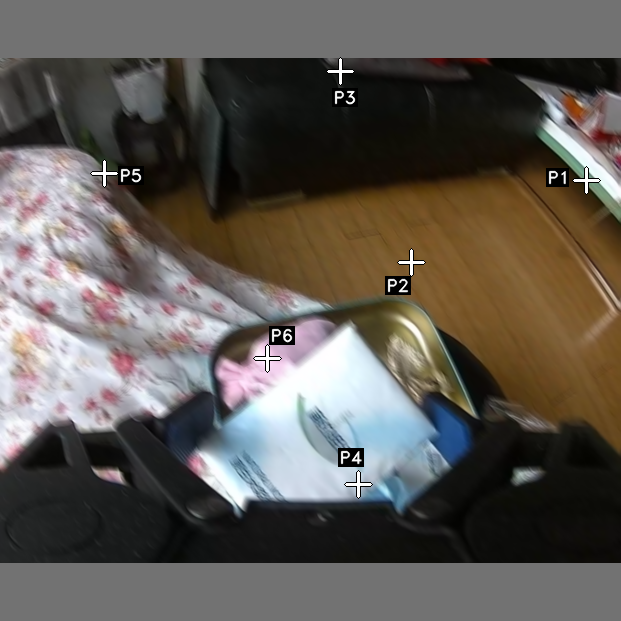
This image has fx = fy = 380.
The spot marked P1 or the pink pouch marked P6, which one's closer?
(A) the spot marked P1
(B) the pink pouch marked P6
B
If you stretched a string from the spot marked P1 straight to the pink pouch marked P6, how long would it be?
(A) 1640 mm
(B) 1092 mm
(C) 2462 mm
B
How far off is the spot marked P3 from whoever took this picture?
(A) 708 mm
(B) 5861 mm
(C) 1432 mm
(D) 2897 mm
A
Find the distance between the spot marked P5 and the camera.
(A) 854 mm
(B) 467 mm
B
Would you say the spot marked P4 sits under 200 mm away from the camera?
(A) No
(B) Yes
B
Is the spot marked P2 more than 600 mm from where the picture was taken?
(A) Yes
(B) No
A
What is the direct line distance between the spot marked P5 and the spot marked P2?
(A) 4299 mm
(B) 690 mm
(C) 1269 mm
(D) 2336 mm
B
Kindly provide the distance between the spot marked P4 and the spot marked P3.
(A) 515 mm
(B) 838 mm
B
